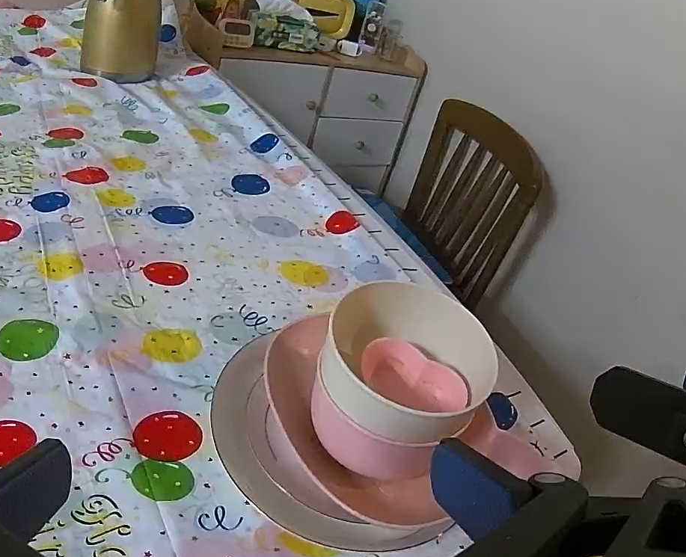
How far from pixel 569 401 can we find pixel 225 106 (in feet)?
3.254

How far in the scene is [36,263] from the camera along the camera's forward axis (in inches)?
18.27

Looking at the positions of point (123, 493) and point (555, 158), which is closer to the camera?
point (123, 493)

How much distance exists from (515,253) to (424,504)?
105.8 cm

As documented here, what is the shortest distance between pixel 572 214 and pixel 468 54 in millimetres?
487

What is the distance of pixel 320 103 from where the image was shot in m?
1.326

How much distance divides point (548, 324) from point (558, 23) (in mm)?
694

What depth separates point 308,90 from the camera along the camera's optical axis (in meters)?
1.284

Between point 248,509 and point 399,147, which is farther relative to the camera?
point 399,147

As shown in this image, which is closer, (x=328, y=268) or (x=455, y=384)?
(x=455, y=384)

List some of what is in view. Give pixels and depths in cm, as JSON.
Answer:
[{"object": "balloon-print tablecloth", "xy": [19, 229], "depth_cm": 49.3}, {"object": "gold thermos jug", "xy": [124, 13], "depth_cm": 82.0}]

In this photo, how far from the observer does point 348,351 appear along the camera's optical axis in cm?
36.7

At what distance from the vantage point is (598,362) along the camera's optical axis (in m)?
1.167

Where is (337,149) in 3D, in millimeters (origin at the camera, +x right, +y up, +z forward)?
(-8, 340, 1452)

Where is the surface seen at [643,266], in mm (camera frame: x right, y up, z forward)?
(635, 32, 1055)

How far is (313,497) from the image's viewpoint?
344 millimetres

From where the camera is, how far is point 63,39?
93.8 cm

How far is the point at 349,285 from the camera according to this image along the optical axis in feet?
1.930
